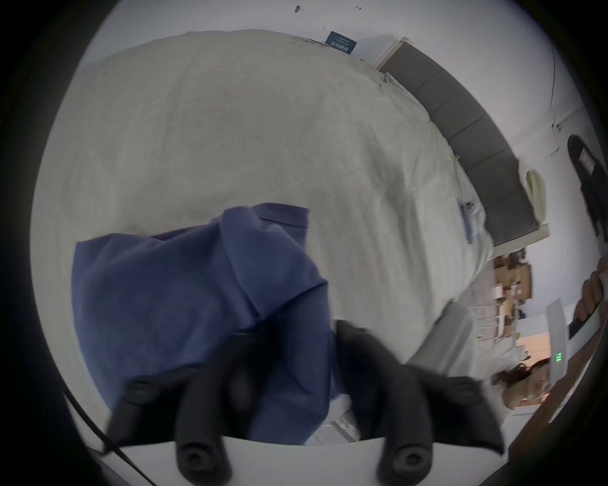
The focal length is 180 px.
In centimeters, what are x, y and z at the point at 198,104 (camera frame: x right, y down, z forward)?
(-14.3, -18.8, 16.5)

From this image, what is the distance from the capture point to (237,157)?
17.1cm

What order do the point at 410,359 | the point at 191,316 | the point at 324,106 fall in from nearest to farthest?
the point at 191,316 → the point at 410,359 → the point at 324,106

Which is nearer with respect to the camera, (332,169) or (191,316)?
(191,316)

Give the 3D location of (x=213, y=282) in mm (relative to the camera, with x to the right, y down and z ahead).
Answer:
(-66, 28, 118)

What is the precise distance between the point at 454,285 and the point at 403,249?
9.41 inches

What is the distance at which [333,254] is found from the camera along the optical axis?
19.6 centimetres

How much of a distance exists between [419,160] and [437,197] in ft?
0.34

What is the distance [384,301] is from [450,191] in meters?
0.47

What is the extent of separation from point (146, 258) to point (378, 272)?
0.25 metres

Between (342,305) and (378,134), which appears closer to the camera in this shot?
(342,305)

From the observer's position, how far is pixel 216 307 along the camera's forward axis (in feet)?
0.38

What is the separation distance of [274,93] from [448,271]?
0.49m

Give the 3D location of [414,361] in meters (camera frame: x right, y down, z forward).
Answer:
(0.188, 0.203, 0.226)

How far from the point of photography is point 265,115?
203mm

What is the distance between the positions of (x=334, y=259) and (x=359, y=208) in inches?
3.28

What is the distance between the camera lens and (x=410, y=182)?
311 millimetres

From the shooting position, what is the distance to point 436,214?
336mm

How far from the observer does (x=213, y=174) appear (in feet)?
0.51

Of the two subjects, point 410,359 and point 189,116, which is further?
point 410,359

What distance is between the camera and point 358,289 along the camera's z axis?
0.20 m

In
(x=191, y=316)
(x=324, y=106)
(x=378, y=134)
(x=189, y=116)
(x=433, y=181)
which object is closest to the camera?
(x=191, y=316)

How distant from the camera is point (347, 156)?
0.25 metres
